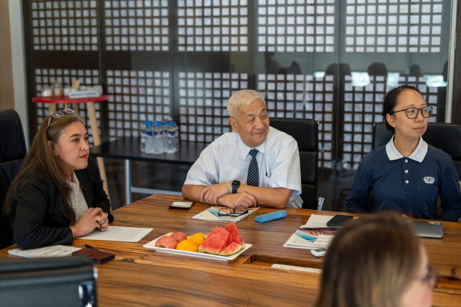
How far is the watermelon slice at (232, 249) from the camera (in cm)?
164.3
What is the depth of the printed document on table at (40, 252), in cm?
170.6
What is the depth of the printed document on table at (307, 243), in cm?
176.6
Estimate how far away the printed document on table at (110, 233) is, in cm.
191.8
